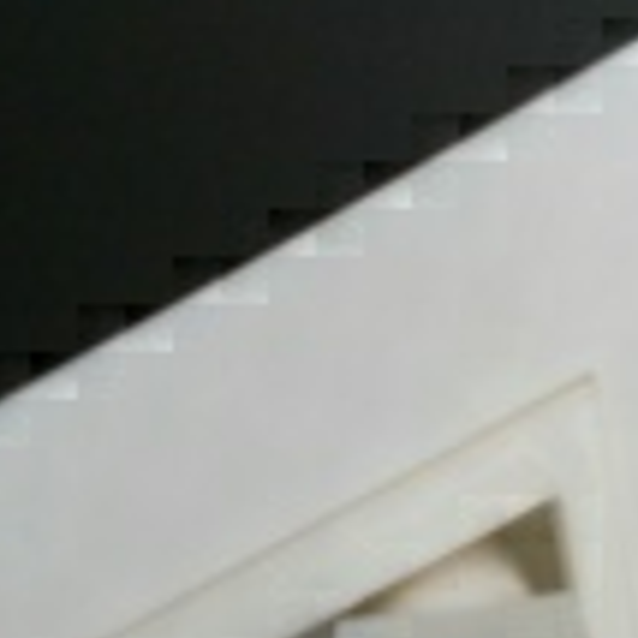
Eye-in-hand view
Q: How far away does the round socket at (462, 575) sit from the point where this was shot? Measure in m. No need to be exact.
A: About 0.13 m.
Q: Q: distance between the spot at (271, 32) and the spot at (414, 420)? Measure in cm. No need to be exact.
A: Close to 5 cm.
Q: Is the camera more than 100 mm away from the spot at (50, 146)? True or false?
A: true
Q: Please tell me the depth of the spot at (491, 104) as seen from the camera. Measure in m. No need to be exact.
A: 0.14 m.
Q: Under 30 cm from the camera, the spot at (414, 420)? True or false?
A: true
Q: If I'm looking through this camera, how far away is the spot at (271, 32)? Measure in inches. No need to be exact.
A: 6 in.
